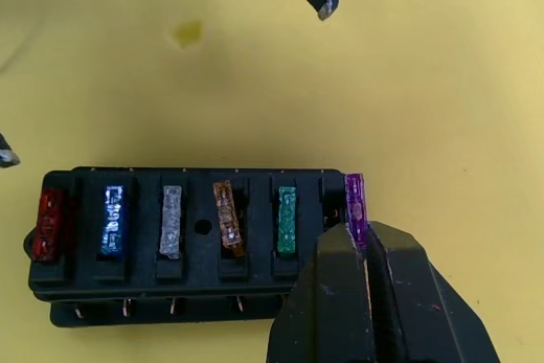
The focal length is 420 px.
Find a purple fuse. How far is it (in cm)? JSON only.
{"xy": [356, 200], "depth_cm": 11.9}
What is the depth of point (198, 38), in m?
0.159
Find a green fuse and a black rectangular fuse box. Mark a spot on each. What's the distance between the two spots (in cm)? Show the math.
Green fuse: at (288, 193), depth ≈ 12.1 cm
Black rectangular fuse box: at (137, 286), depth ≈ 11.2 cm
Gap in the image plane ≈ 4.8 cm
Depth gap = 12.1 − 11.2 = 0.9 cm
Distance = √(gap in the image plane² + depth gap²) = √(4.8² + 0.9²) = 4.9 cm
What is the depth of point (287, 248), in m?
0.116
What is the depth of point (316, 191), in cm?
12.5
